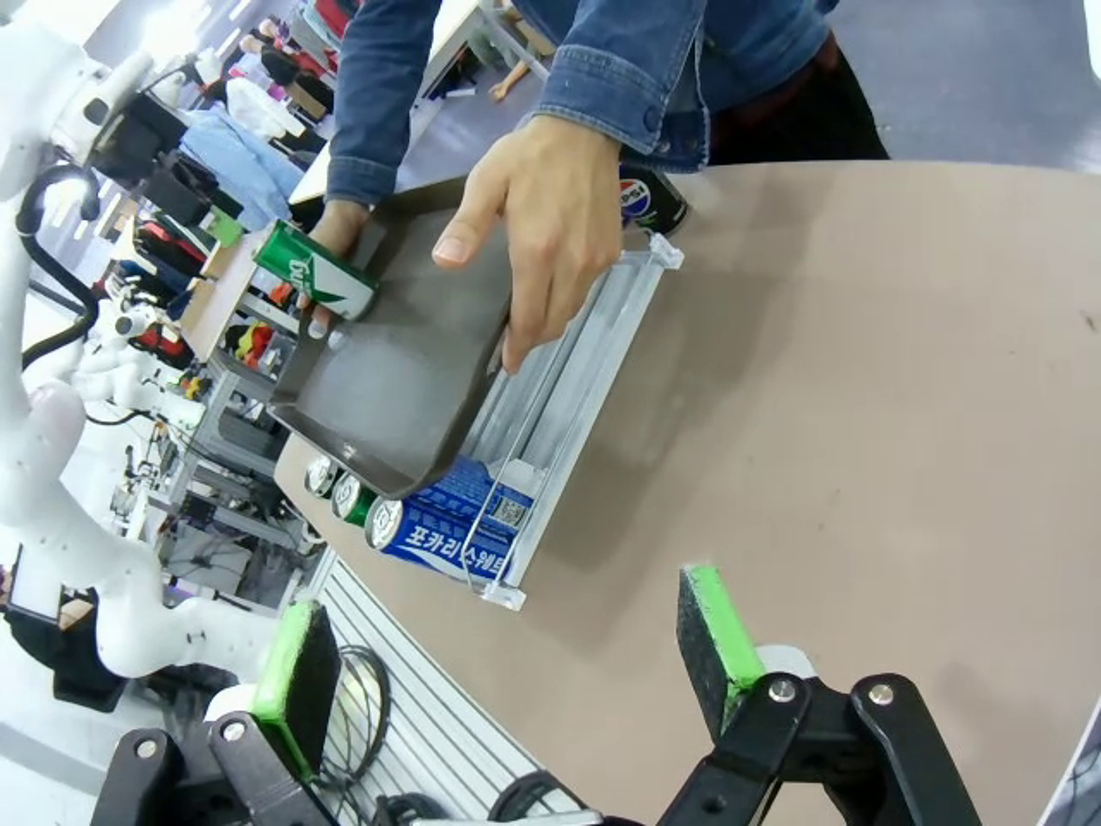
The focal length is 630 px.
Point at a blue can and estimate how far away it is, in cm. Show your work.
Position in the image: (460, 494)
Edges: (463, 518), (484, 465)
Apparent size = √((484 − 463)² + (518 − 465)²) = 57 px
Actual size ≈ 4.9 cm
Distance = focal length × actual size ÷ apparent size = 630 × 4.9 ÷ 57 = 54.2 cm
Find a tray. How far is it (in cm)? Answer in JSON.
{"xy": [387, 400], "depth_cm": 53.9}
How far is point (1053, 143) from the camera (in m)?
1.126
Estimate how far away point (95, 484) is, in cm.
235.2
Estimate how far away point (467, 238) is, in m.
0.379
